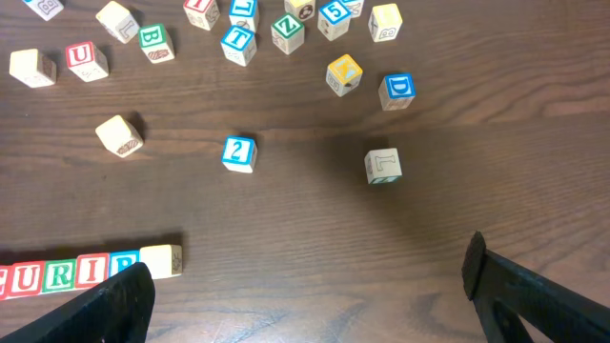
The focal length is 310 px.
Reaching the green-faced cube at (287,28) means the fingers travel 2.0 centimetres to the left, 7.3 centimetres up and 33.3 centimetres forward.
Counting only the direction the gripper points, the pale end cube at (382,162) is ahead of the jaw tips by 22.6 centimetres.
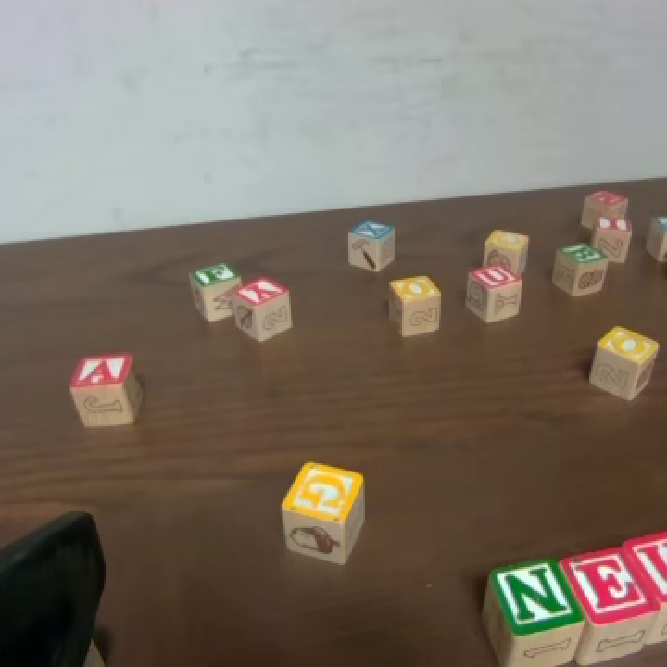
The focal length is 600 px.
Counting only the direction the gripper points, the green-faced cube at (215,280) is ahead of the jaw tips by 34.2 centimetres.
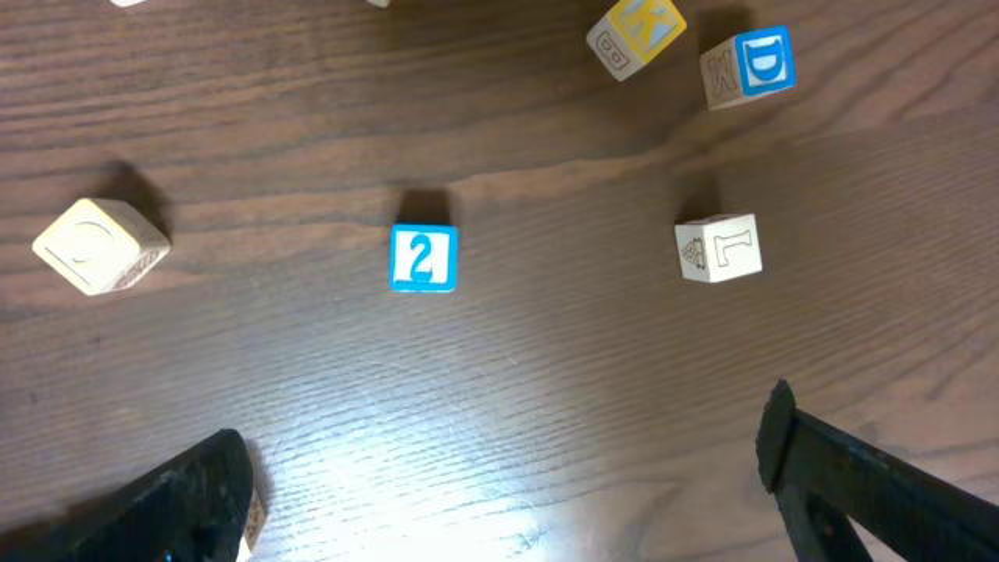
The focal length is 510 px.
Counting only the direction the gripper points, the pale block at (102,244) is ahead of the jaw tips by 12.0 centimetres.
